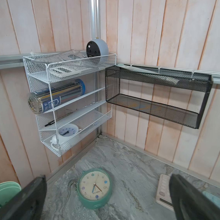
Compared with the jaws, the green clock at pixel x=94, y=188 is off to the left.
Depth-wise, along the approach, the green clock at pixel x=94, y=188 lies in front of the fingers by 21.3 cm.
